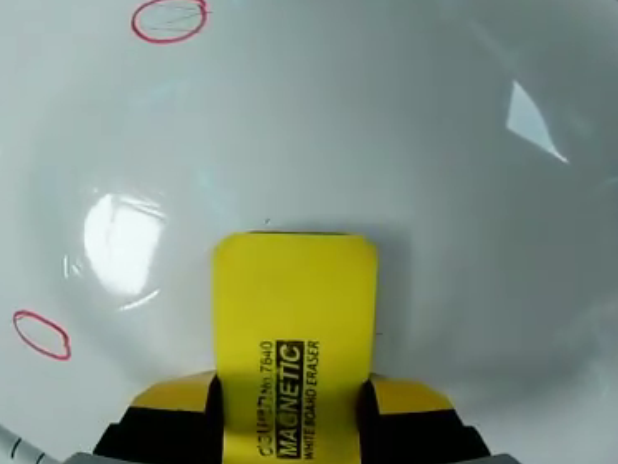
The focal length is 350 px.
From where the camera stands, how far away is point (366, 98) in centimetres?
12.6

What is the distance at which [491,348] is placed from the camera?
12.8cm

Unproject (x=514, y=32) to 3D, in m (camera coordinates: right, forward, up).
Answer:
(0.099, 0.125, 0.094)

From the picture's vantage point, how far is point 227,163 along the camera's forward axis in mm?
126

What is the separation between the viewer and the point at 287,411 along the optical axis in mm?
94

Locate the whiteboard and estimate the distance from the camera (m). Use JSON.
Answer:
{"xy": [449, 120], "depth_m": 0.126}

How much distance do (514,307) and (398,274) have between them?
0.056 meters

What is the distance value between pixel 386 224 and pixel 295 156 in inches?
1.64

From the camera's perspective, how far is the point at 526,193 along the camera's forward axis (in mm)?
126

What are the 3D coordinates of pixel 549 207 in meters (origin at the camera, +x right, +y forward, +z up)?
(0.105, 0.127, 0.010)

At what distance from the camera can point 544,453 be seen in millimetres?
129

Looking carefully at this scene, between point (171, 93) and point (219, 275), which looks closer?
point (219, 275)

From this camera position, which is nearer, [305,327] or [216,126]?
[305,327]

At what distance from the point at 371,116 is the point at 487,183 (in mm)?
54

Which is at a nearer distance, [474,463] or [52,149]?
[474,463]

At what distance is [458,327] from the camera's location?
127 mm

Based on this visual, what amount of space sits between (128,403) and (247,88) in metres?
0.145

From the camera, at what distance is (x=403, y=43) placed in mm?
125

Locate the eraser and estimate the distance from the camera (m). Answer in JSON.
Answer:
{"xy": [295, 352], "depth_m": 0.095}
